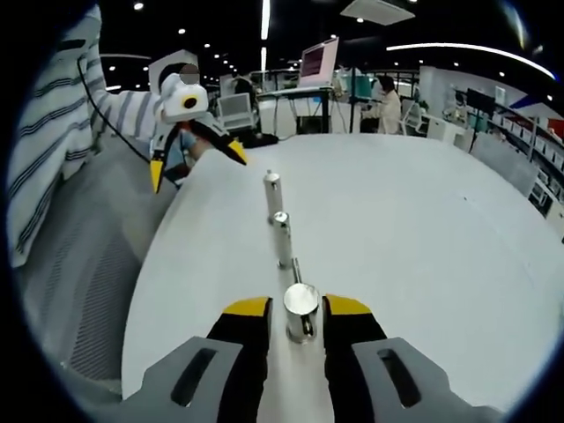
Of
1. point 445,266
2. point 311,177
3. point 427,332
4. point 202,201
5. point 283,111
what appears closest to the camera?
point 427,332

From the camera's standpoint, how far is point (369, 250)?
0.195 m

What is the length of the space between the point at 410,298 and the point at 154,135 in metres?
0.457

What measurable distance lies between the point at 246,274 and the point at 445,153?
79.6 cm

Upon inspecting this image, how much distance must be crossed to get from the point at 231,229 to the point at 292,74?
18.704 ft

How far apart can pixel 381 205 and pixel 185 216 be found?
308 millimetres

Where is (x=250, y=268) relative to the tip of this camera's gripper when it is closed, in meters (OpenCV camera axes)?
(-0.047, -0.006, 0.060)

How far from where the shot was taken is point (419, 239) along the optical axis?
0.660 ft

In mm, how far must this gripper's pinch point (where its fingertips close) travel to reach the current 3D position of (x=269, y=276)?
58

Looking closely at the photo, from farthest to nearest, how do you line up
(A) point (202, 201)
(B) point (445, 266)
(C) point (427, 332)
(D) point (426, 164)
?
(D) point (426, 164) → (A) point (202, 201) → (B) point (445, 266) → (C) point (427, 332)

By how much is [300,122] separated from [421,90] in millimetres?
4287

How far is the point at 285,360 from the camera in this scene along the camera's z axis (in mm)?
110

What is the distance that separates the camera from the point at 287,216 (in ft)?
0.505

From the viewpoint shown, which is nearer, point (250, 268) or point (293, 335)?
point (293, 335)

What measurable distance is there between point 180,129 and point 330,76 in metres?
0.618

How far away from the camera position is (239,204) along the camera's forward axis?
28.3 cm

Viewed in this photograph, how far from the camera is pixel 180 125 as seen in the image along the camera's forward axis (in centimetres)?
25.9

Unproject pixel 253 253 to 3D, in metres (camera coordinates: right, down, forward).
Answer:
(-0.044, 0.044, 0.202)

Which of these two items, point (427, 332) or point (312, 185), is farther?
point (312, 185)

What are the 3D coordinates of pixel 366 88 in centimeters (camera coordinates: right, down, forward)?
(73.0, -124.7, 142.9)

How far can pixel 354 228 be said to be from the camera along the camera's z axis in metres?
0.227

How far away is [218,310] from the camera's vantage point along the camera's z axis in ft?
0.476

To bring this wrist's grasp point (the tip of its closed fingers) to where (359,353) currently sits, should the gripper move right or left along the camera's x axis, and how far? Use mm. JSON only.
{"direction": "right", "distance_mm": 21}

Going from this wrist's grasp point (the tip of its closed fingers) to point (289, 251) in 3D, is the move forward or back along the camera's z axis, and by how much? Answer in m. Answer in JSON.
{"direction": "forward", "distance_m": 0.052}

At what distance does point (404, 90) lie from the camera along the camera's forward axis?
141.68 inches

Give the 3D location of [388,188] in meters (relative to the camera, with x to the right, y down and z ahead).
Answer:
(0.173, -0.048, 0.304)
